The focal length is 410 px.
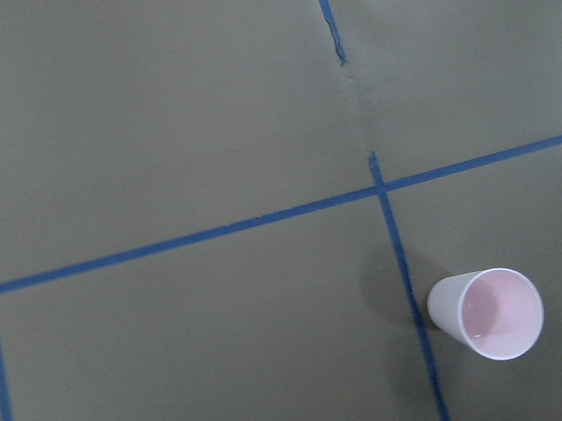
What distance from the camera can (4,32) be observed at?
42.4cm

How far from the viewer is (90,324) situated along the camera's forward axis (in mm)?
393

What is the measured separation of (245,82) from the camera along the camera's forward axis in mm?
442

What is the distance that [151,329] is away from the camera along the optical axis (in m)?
0.40

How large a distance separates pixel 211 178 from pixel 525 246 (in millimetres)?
349

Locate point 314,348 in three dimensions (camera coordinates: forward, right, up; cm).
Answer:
(41.0, 3.3, -13.6)

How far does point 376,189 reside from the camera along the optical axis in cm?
43.9

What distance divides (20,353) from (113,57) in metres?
0.31

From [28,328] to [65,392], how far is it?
0.230 feet

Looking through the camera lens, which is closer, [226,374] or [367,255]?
[226,374]

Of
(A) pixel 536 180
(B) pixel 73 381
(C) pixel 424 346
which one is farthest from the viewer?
(A) pixel 536 180

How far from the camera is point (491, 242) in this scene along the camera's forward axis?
0.44 metres

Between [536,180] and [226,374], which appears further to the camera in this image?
[536,180]

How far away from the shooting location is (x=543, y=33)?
0.48 metres

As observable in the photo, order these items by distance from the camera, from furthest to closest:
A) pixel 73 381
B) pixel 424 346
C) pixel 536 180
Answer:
pixel 536 180
pixel 424 346
pixel 73 381

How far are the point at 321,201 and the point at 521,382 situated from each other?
0.929 feet

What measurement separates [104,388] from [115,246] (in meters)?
0.14

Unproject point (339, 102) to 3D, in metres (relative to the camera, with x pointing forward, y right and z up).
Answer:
(0.449, 0.064, 0.122)

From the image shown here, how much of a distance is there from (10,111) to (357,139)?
1.184ft

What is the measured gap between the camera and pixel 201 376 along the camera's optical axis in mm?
397

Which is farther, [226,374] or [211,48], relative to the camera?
[211,48]

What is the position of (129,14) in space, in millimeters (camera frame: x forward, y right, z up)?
(440, -164, 215)

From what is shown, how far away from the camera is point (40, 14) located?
1.413 feet
